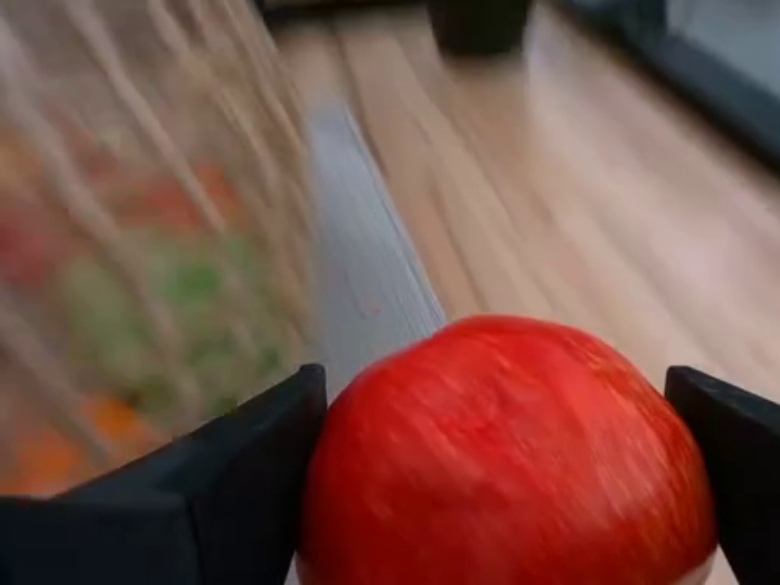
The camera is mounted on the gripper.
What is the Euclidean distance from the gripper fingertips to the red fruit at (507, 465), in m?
0.03
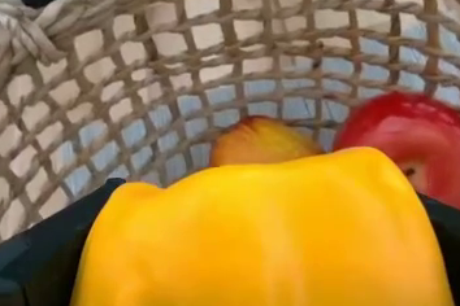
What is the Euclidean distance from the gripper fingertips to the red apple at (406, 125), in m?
0.14
